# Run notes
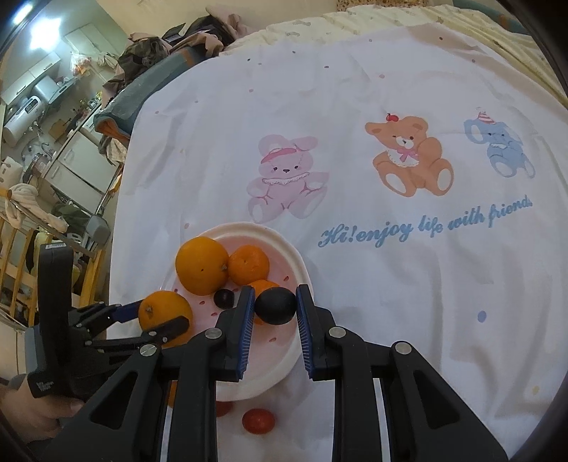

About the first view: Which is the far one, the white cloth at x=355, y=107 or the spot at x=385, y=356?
The white cloth at x=355, y=107

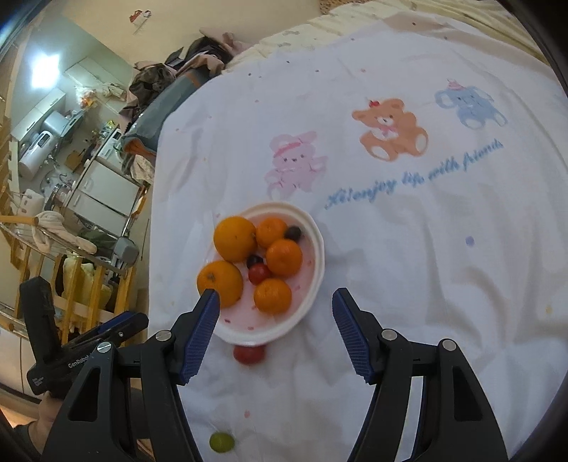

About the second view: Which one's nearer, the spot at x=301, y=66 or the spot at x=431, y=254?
The spot at x=431, y=254

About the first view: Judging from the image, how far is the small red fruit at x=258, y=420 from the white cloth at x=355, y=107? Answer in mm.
About 414 millimetres

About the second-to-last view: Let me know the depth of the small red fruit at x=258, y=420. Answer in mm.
About 147 millimetres

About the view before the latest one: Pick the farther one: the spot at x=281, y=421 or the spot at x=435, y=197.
The spot at x=435, y=197

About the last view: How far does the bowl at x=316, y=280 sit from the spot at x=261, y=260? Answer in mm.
About 92 millimetres

